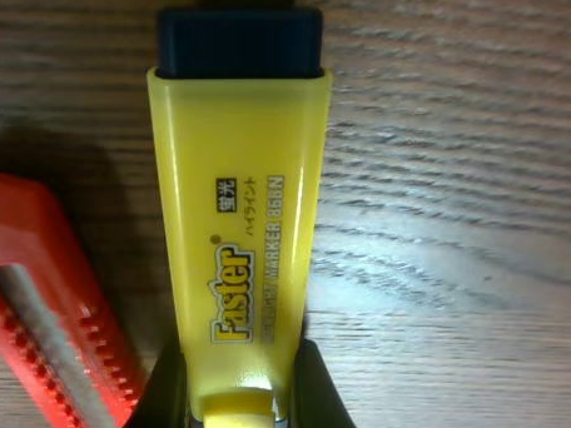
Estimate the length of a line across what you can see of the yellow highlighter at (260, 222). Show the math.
Real size ≈ 2.4 cm
Opposite edges: (164, 222), (314, 222)
Size in the image = 314 - 164 = 150 px
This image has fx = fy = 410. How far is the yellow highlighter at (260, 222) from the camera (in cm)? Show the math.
Distance from the camera = focal length * real size / size in the image = 410 * 2.4 / 150 = 6.6 cm
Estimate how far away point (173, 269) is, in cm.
7.1
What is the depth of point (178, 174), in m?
0.06
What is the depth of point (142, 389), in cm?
9.8
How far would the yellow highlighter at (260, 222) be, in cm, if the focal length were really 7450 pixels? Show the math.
Distance from the camera = focal length * real size / size in the image = 7450 * 2.4 / 150 = 119.2 cm
